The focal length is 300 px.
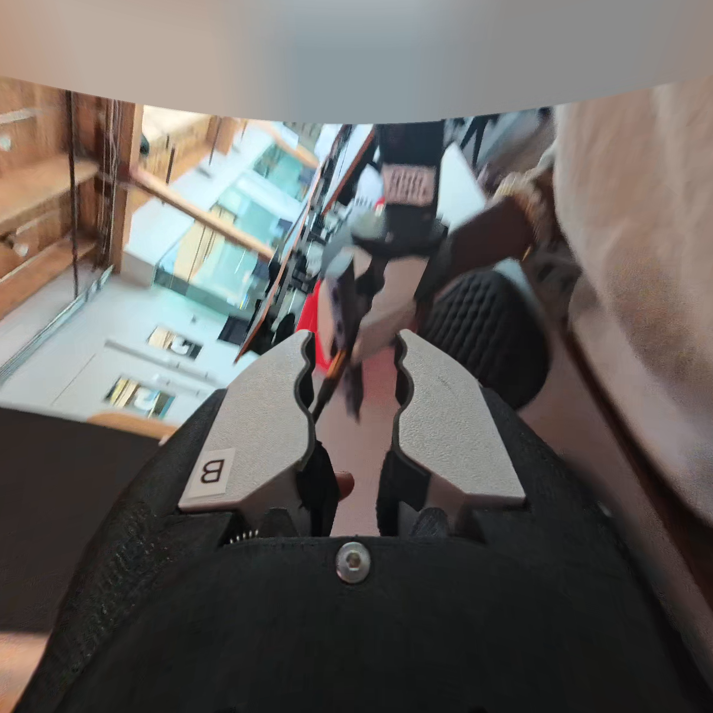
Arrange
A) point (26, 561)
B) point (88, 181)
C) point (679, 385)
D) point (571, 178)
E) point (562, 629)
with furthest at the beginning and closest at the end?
point (88, 181)
point (26, 561)
point (571, 178)
point (679, 385)
point (562, 629)

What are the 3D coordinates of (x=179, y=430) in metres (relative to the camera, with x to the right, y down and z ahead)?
(-0.047, 0.020, 0.079)

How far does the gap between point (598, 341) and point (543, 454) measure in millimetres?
187

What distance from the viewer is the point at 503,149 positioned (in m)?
1.84

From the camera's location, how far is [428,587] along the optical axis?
4.6 cm

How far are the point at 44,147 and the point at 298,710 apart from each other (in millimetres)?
5355

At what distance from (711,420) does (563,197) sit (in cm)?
13.8

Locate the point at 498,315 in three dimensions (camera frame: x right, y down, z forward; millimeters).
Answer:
(131, -38, 275)

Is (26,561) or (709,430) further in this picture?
(26,561)

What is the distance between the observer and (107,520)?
6.0cm

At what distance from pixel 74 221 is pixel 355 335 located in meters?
5.13

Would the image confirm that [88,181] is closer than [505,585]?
No

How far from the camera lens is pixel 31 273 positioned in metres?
3.88

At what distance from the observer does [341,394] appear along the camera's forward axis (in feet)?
1.77

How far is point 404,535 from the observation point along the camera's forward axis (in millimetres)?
275

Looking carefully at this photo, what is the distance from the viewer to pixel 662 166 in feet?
0.36

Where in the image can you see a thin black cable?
(328, 382)

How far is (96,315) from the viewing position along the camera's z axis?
15.259ft
